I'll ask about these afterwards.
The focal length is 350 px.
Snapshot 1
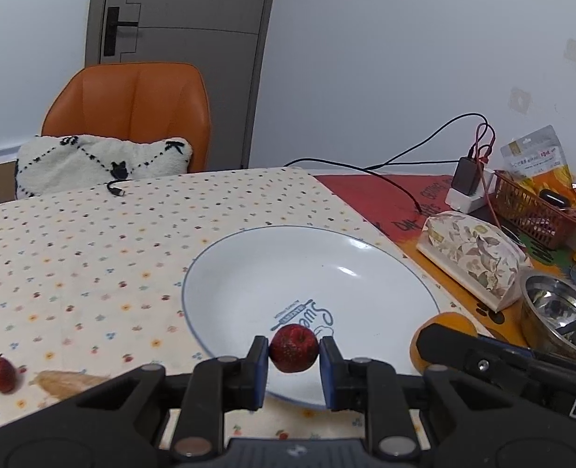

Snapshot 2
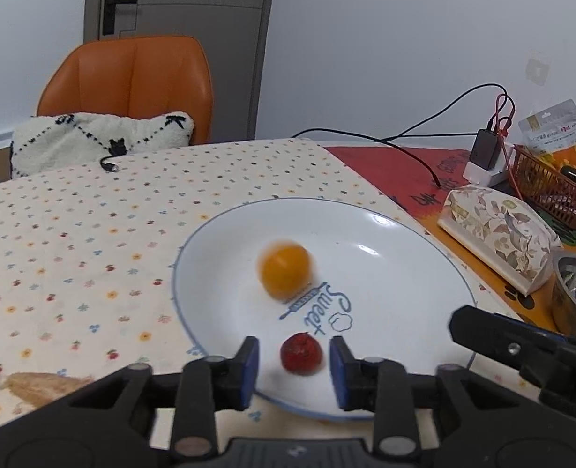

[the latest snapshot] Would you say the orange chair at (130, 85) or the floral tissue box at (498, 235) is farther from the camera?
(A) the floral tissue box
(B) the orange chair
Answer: (B) the orange chair
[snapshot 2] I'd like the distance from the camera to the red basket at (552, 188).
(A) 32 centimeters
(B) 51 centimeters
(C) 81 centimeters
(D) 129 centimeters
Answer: (B) 51 centimeters
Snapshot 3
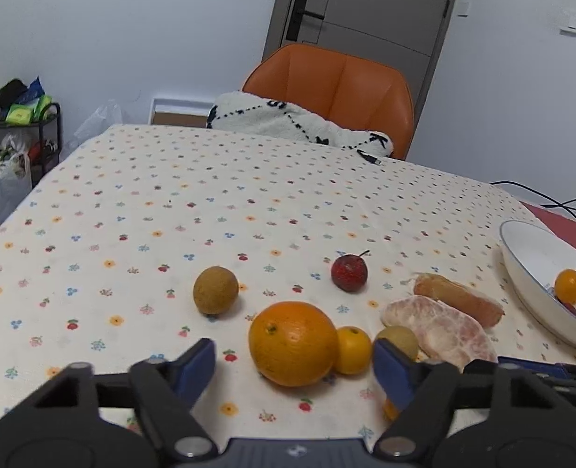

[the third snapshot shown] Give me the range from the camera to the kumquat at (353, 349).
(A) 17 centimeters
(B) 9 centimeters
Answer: (A) 17 centimeters
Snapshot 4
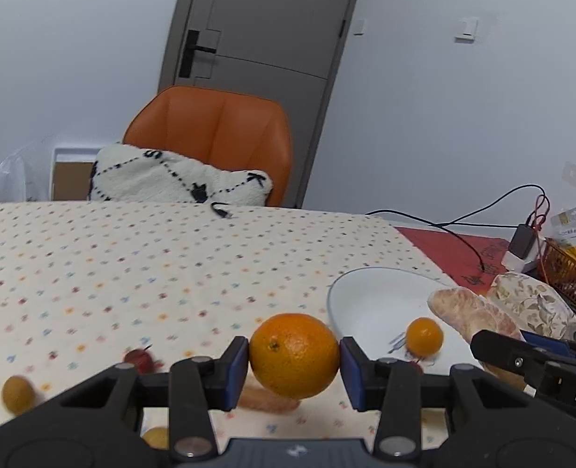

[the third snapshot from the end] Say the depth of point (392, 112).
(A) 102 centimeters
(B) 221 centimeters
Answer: (A) 102 centimeters
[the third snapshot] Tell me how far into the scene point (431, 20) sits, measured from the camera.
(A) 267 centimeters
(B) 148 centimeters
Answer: (B) 148 centimeters
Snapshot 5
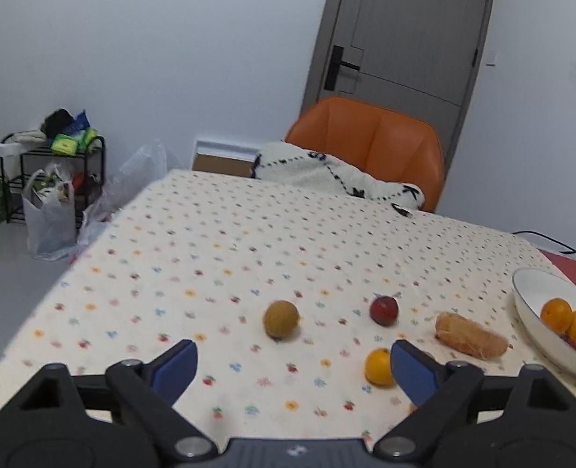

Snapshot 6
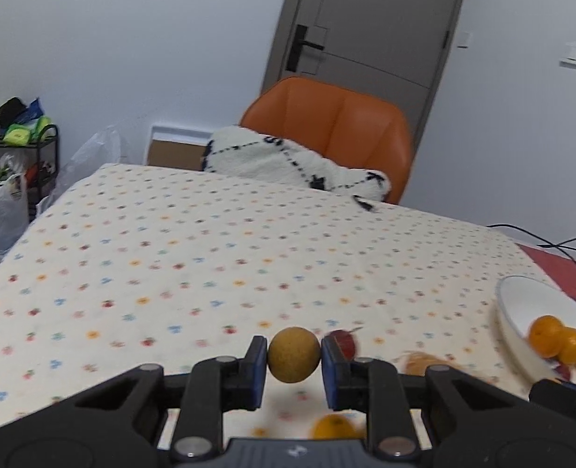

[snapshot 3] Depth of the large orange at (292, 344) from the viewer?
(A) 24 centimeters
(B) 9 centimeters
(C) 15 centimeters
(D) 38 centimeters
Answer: (C) 15 centimeters
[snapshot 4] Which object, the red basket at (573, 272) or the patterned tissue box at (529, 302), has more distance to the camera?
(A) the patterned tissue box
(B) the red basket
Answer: (B) the red basket
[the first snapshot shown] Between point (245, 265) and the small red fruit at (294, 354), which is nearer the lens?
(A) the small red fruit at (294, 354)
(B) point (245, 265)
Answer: (A) the small red fruit at (294, 354)
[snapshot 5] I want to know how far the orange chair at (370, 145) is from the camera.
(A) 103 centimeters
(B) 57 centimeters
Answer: (A) 103 centimeters
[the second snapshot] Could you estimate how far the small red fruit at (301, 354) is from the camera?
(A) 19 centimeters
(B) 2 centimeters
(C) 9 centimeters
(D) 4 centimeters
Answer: (A) 19 centimeters
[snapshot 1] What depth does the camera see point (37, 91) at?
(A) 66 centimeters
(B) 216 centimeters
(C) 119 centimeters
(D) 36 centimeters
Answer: (C) 119 centimeters
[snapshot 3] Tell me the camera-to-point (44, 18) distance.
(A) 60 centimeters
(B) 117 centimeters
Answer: (B) 117 centimeters
